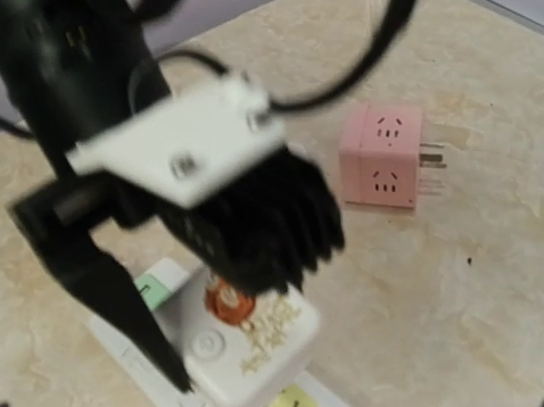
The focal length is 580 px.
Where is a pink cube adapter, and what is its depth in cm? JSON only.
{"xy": [380, 159], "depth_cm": 41.9}
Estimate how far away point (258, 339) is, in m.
0.23
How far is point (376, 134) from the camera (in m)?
0.43
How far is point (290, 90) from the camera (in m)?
0.59
